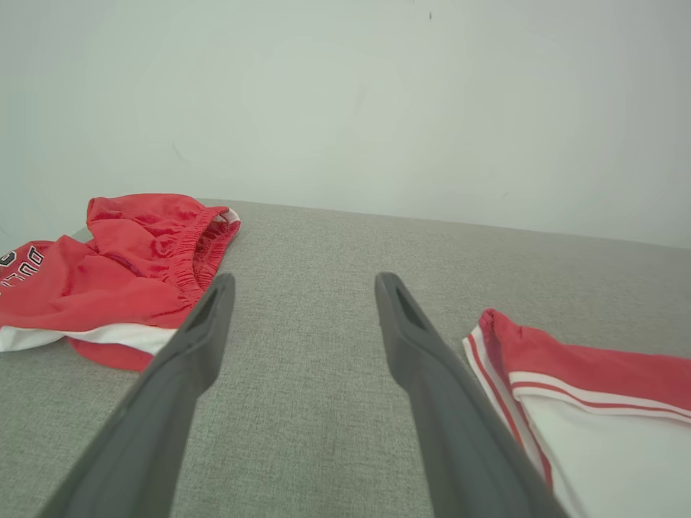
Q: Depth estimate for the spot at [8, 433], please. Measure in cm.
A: ~17.3 cm
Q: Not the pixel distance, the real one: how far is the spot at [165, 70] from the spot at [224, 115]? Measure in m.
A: ~0.116 m
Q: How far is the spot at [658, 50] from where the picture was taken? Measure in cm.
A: ~53.8 cm
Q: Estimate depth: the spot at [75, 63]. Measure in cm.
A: ~54.0 cm
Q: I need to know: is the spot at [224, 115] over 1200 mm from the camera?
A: no
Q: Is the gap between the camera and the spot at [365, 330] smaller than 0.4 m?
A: yes
